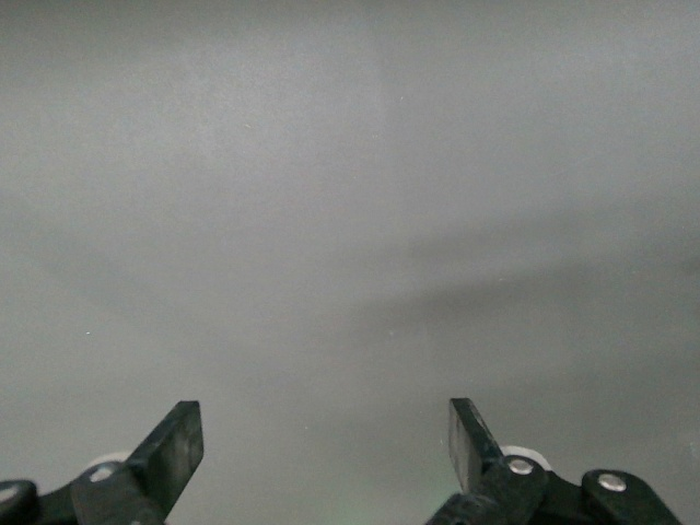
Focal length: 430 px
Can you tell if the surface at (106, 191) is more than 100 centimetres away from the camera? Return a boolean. false
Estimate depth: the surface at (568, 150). Close to 50.7 centimetres.
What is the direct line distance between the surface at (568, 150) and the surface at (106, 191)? That's roughly 55.9 centimetres.
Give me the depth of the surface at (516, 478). Close to 10.0 centimetres.
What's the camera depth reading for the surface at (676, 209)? About 52.7 centimetres.
